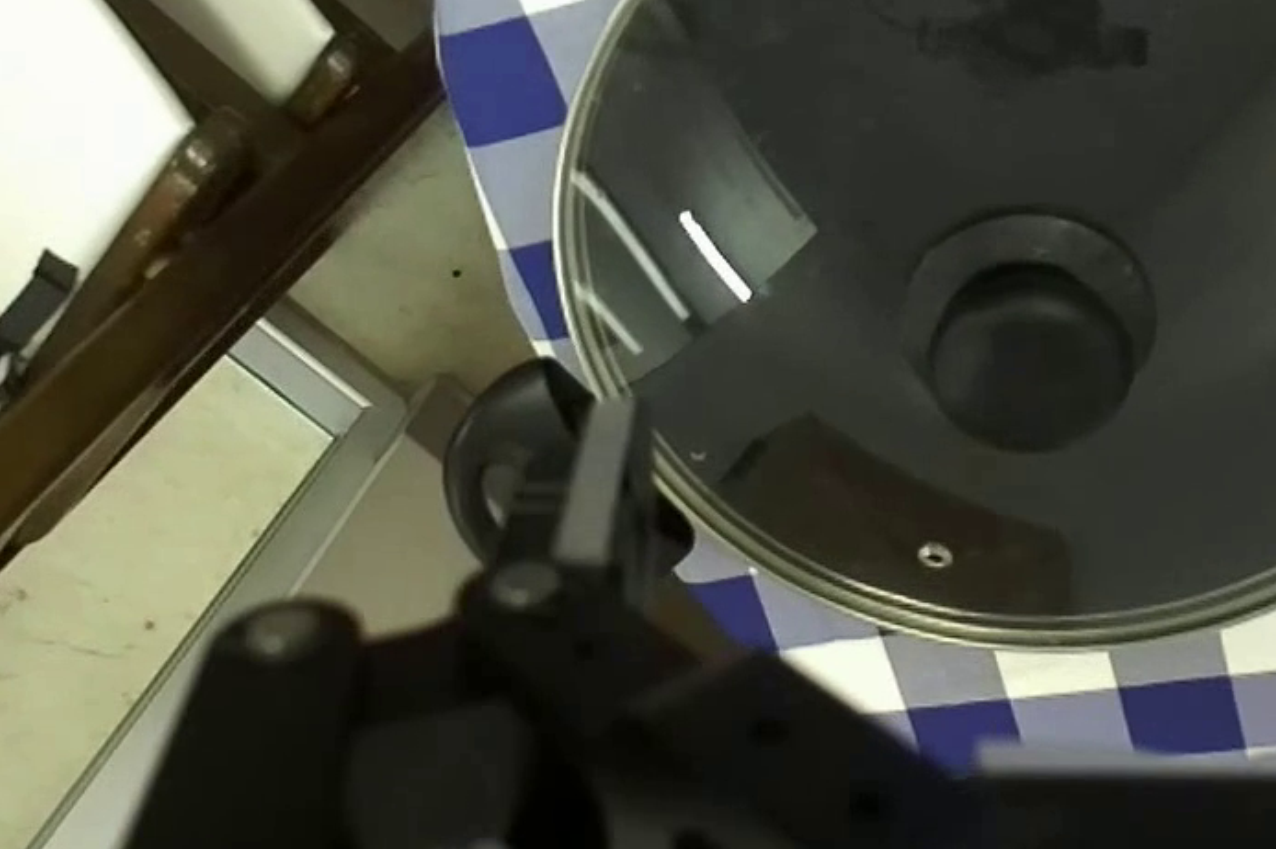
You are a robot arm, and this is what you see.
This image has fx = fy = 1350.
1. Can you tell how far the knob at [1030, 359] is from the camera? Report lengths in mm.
309 mm
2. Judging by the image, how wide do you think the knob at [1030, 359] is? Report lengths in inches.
1.7 in
